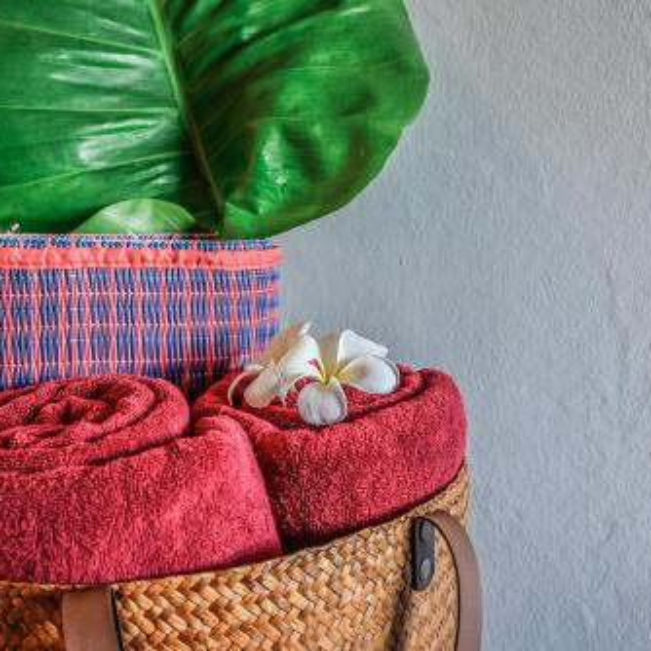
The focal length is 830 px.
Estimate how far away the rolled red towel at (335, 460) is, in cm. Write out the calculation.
Edges: (192, 411), (462, 395)
Actual size ≈ 16.3 cm
Size in pixels = sqrt((462 - 192)^2 + (411 - 395)^2) = 270 px
Depth = focal length * actual size / size in pixels = 830 * 16.3 / 270 = 50.1 cm
